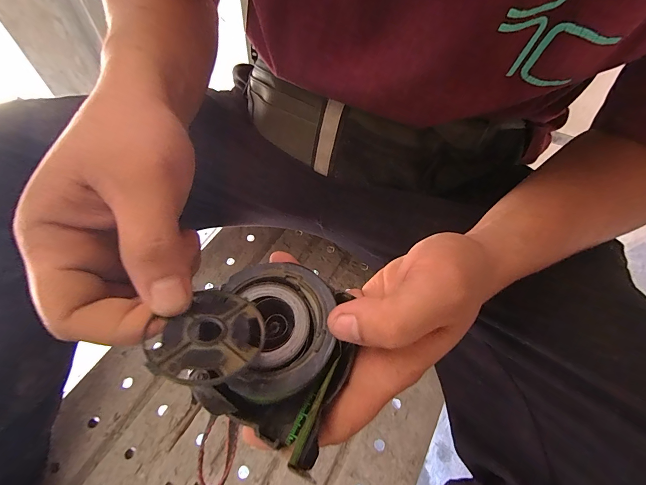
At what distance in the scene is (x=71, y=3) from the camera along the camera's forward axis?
5.595ft

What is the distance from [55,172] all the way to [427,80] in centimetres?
21.4

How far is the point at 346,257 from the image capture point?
512mm

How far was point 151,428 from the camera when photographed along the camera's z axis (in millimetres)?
376

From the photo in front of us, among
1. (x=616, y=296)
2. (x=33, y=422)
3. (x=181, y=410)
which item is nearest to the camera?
(x=616, y=296)

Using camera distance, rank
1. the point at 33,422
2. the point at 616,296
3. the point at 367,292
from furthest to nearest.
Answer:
1. the point at 33,422
2. the point at 616,296
3. the point at 367,292

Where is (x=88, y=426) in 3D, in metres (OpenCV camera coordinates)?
(-0.275, 0.216, 0.375)

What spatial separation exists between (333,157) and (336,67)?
7.9 cm

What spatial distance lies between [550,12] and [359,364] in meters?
0.22

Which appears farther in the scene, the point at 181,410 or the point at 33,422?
the point at 181,410

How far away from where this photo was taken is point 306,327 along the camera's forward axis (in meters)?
0.16

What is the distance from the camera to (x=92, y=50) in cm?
193.4

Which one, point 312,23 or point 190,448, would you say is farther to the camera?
point 190,448

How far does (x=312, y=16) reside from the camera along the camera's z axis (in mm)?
225

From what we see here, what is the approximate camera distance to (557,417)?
244mm

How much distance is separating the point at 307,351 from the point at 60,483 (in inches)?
15.77

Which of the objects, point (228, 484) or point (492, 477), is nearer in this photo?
point (492, 477)

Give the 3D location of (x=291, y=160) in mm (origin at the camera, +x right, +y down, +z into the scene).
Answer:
(-36, -94, 366)

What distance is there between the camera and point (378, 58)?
223 mm

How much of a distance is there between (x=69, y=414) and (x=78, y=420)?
1.3 centimetres

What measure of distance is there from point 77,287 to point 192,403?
0.32 m

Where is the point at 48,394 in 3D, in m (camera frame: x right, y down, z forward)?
(-0.285, 0.158, 0.332)

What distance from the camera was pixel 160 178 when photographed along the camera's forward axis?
0.14m
